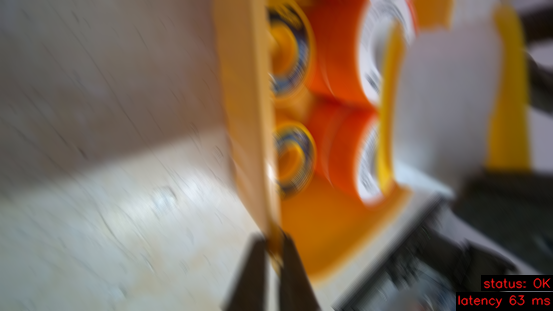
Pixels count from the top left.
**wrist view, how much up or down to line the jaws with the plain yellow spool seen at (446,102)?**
Nudge it 6.9 cm up.

